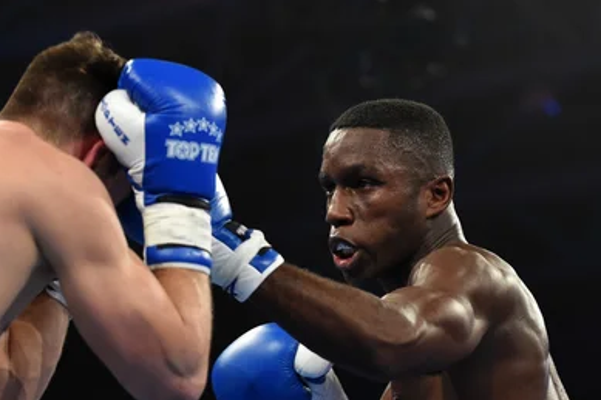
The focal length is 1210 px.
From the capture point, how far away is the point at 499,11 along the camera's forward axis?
7837 mm

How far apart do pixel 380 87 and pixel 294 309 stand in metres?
4.52

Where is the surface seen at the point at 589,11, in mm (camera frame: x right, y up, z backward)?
(1889, 1232, -7907)

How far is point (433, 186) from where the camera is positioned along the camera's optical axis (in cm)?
283

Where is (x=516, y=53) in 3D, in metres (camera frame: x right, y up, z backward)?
(1.46, 0.99, -8.17)

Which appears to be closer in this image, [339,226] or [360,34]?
[339,226]

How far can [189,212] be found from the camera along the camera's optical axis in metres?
2.24

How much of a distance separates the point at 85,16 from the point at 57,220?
5.85m

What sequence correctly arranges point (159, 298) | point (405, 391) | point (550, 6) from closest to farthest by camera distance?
point (159, 298), point (405, 391), point (550, 6)

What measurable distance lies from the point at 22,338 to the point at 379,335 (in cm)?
84

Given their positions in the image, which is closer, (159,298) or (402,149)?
(159,298)

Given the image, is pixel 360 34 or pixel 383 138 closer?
pixel 383 138

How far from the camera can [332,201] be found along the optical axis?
2.81 metres

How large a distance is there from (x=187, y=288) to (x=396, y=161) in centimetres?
77

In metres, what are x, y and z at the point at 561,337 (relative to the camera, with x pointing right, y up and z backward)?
(2.43, -1.28, -11.19)

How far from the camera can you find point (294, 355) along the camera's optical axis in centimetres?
305

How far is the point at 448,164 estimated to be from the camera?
2896mm

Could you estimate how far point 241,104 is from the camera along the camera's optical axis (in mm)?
8446

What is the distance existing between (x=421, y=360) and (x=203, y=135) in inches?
23.9

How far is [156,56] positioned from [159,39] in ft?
0.37

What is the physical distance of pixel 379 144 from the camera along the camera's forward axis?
9.12 feet

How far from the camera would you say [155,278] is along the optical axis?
215cm

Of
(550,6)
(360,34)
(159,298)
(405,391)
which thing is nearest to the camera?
(159,298)
